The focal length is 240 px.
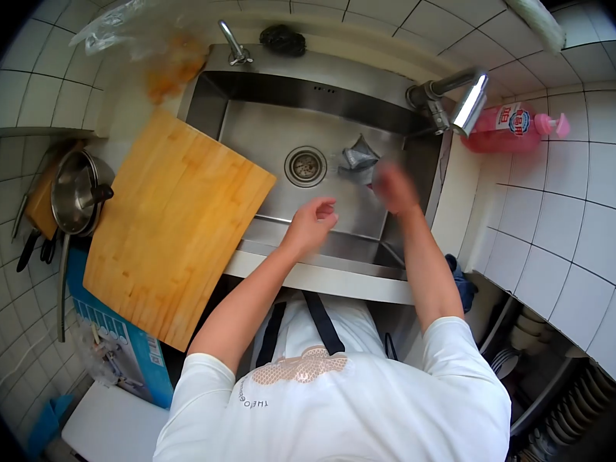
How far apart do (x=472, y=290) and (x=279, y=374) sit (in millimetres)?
521

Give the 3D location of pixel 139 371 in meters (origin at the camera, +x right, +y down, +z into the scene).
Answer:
(-0.563, 0.452, 0.525)

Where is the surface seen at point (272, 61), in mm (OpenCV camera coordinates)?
(-77, -351, 394)

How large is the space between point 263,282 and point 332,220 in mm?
158

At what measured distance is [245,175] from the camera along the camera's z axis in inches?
17.22

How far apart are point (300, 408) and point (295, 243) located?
23.6 centimetres

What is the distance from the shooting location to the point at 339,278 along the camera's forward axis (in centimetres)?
50.2

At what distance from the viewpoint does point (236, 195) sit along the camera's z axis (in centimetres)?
43.9

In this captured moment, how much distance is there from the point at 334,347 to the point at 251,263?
0.233m

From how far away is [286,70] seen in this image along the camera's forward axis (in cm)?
39.8

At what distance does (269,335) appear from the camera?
47.2 centimetres

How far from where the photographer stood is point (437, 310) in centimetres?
33.9

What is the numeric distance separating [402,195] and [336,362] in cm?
32.1

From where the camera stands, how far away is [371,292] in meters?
0.506

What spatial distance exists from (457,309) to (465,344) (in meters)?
0.104

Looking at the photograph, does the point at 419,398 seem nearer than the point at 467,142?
Yes

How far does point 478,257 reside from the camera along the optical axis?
424mm

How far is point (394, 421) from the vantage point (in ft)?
0.557

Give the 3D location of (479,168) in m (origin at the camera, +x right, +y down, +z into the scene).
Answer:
(0.404, -0.154, 0.440)

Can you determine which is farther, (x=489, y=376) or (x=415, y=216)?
(x=415, y=216)
